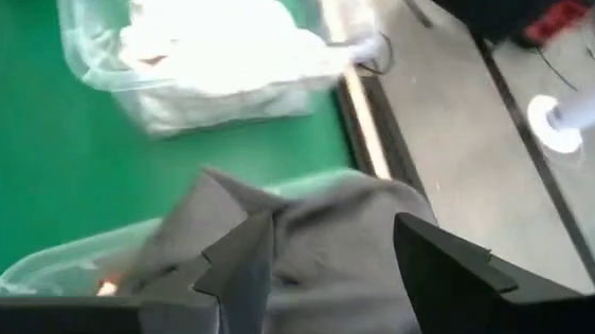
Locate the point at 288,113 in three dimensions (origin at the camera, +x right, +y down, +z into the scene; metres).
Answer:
(-0.011, -0.067, 0.430)

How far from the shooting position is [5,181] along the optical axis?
34.7 centimetres

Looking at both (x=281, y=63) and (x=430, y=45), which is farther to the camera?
(x=430, y=45)

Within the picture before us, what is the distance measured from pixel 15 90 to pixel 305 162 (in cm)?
33.6

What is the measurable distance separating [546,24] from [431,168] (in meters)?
1.035

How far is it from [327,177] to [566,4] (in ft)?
6.127

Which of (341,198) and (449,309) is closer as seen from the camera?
(449,309)

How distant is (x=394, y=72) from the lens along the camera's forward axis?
5.199 ft

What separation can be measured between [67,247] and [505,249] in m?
1.507

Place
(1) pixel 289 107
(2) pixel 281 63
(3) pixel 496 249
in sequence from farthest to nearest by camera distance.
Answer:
1. (3) pixel 496 249
2. (1) pixel 289 107
3. (2) pixel 281 63

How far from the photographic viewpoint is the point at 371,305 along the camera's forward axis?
223 millimetres

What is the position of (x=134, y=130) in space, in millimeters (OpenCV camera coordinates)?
(-185, -42, 393)

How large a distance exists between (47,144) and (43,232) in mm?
95

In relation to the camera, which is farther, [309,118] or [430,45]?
[430,45]

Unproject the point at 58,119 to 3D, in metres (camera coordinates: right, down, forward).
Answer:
(-0.264, -0.052, 0.380)

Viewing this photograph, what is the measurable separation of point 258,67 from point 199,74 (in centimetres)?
5.1

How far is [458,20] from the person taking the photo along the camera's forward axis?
5.949 feet

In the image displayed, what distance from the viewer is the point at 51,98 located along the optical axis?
0.386 meters

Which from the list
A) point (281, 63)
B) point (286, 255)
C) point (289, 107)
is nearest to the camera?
point (286, 255)

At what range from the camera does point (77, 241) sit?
1.096 ft

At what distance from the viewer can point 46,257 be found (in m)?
0.327

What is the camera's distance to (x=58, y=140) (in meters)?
0.372

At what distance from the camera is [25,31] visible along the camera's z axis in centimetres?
40.8
